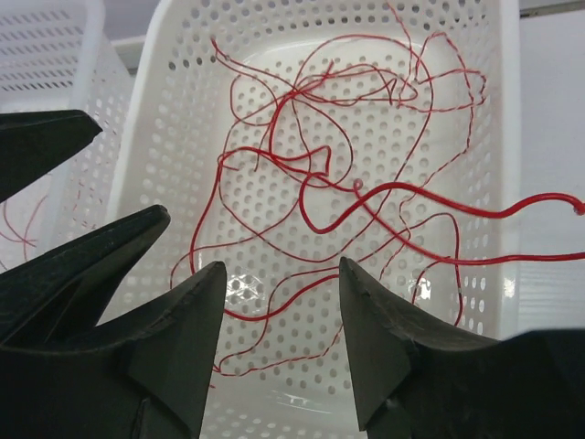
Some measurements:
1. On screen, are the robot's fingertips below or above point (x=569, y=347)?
Above.
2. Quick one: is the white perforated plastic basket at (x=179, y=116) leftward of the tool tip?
Yes.
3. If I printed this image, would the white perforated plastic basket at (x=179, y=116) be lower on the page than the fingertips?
No.
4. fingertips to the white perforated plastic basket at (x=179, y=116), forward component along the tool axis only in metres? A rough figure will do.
0.16 m.
